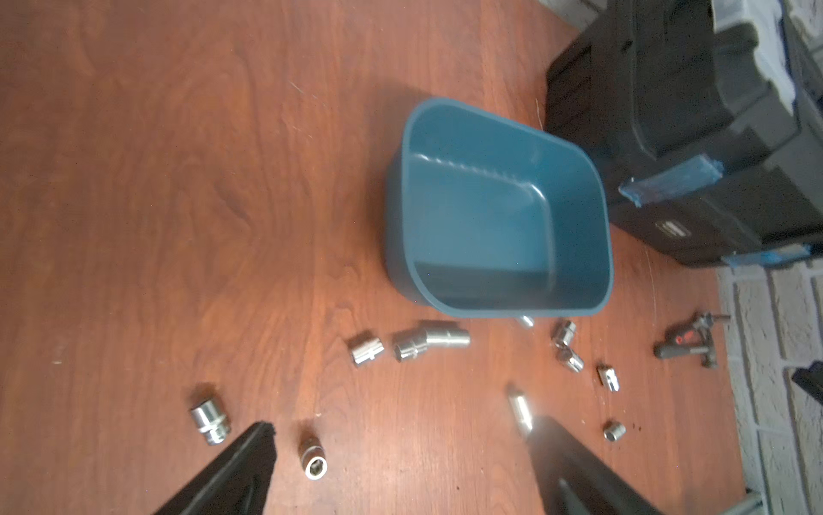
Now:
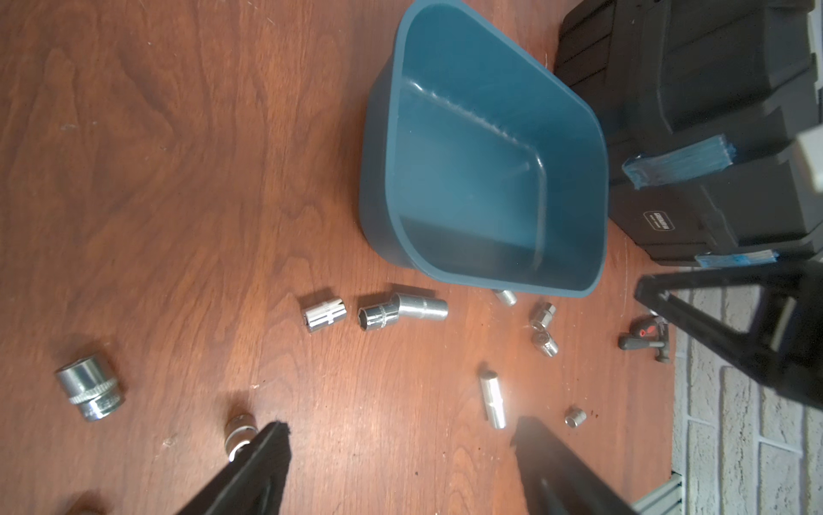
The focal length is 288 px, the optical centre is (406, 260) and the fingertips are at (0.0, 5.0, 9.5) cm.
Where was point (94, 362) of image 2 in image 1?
[212, 402]
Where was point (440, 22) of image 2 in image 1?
[437, 117]
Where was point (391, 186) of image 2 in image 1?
[409, 249]
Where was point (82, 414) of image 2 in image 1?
[206, 441]
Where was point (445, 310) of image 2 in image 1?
[467, 338]
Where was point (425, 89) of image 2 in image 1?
[430, 158]
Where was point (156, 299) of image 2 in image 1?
[246, 352]
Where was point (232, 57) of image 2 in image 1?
[286, 169]
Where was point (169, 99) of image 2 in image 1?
[247, 208]
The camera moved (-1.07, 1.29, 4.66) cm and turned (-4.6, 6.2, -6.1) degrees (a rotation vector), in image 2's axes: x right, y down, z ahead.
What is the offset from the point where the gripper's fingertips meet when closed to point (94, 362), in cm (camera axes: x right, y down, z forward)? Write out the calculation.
In image 1: (212, 402)
Lens distortion: small
Without the rotation = (212, 402) rotated by (4.6, -6.2, 6.1) degrees = (157, 361)
Disparity in x = 157 - 94 = 63 px
Pixels from centre = 157 - 406 = -249 px
Depth = (focal length · move right - pixels from centre · move ahead) / disparity = (288 · (-1.07) - (-249) · 4.66) / 63 = (-308.16 - (-1160.34)) / 63 = 852.18 / 63 = 13.5 cm
Right of the camera ≈ -14.7 cm
Down from the camera ≈ 4.4 cm
From the fingertips = (right, down, depth) - fingertips = (-14.7, 4.4, 13.5) - (0.0, 5.0, 9.5) = (-14.7, -0.6, 4.0) cm
Between the fingers? no
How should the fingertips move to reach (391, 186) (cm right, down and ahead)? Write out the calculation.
In image 1: (409, 249)
Lens distortion: small, but non-square pixels can throw off triangulation
Depth ≈ 15.3 cm
Right of the camera ≈ -0.8 cm
Down from the camera ≈ -3.7 cm
From the fingertips = (right, down, depth) - fingertips = (-0.8, -3.7, 15.3) - (0.0, 5.0, 9.5) = (-0.8, -8.7, 5.8) cm
Between the fingers? no
